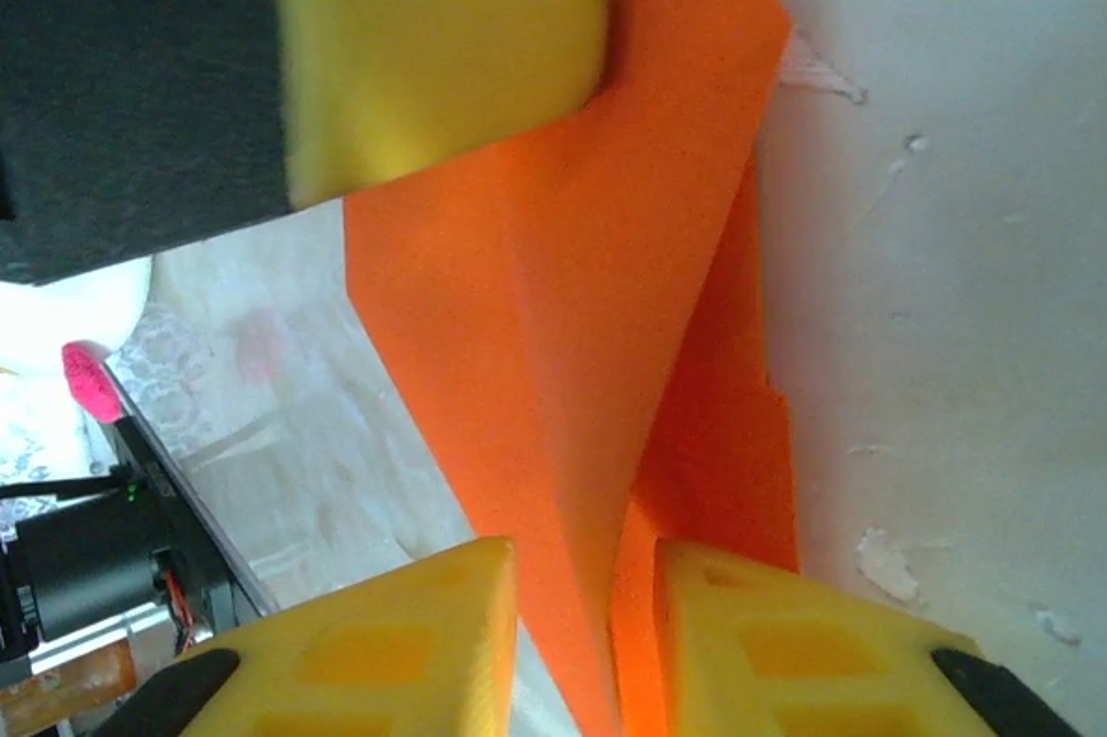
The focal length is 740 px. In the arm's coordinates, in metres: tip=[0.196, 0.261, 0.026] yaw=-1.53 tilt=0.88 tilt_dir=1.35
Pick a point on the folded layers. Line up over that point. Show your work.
Folded layers: pixel (566, 310)
Spot straight below the gripper: (640, 546)
Gap right in the image ≈ -0.016 m
Gap up in the image ≈ 0.031 m
Image right, in the arm's axes = (cos(yaw), sin(yaw)) = (cos(-1.53), sin(-1.53)) = (0.041, -0.999)
Image up, in the arm's axes = (-sin(yaw), cos(yaw)) = (0.999, 0.041)
Move = gap right × image right + gap up × image up = -0.016 × (0.041, -0.999) + 0.031 × (0.999, 0.041) = (0.030, 0.017) m
New position = tip + move = (0.196, 0.261) + (0.030, 0.017) = (0.226, 0.278) m
Distance to move = √(0.030² + 0.017²) = 0.034 m
Lined up to begin with (within 0.02 m)? 0.034 ≥ 0.02, so no
